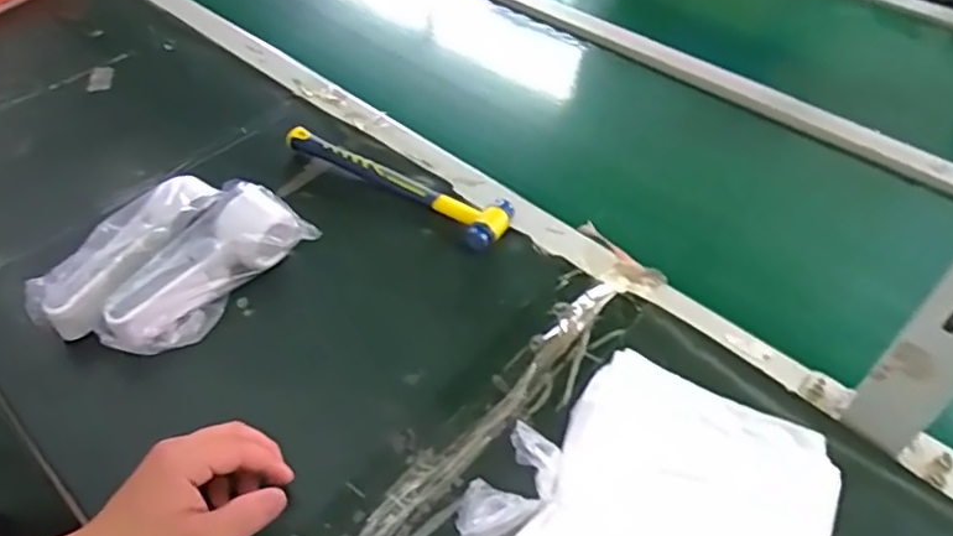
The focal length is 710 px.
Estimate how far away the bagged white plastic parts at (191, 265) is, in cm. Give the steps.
Edge pixels: (66, 341), (262, 185)
True size across the view ≈ 21.1 cm
Size in pixels = √((262 − 66)² + (341 − 185)²) = 251 px
Depth = focal length × true size / size in pixels = 710 × 21.1 / 251 = 59.7 cm
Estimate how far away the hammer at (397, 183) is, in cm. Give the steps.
Edge pixels: (287, 144), (509, 227)
True size across the view ≈ 23.2 cm
Size in pixels = √((509 − 287)² + (227 − 144)²) = 237 px
Depth = focal length × true size / size in pixels = 710 × 23.2 / 237 = 69.5 cm
